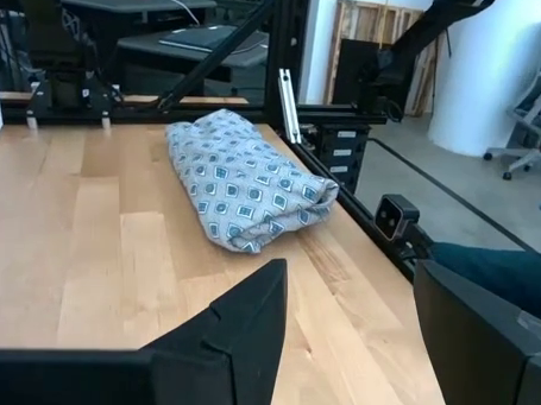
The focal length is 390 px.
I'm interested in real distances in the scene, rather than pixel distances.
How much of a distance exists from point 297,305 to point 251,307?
31.2cm

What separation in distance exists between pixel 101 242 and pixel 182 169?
0.15 m

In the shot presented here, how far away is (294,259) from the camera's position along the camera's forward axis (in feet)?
1.44

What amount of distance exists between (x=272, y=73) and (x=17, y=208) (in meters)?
0.54

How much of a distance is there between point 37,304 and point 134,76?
884 millimetres

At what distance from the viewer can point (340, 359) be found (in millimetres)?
321

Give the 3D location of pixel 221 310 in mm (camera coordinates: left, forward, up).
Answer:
(9, 74, -21)

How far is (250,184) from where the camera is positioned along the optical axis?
46.0cm

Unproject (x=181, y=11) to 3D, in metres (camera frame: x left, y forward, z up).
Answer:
(0.294, 1.335, 0.643)

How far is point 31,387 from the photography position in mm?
39

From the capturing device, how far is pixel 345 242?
1.584ft

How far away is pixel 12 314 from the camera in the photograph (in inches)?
13.02

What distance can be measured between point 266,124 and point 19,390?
85.0cm

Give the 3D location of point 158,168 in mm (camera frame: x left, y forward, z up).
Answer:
(167, 604, 52)

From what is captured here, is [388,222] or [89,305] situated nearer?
[89,305]

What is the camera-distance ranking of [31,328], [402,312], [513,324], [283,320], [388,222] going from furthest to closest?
[388,222]
[402,312]
[31,328]
[283,320]
[513,324]

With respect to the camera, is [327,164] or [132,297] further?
[327,164]

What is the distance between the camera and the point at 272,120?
857mm

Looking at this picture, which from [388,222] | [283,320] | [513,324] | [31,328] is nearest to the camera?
[513,324]

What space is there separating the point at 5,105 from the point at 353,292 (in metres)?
0.66

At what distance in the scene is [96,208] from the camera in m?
0.48

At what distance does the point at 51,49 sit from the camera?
630 mm

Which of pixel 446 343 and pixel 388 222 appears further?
pixel 388 222
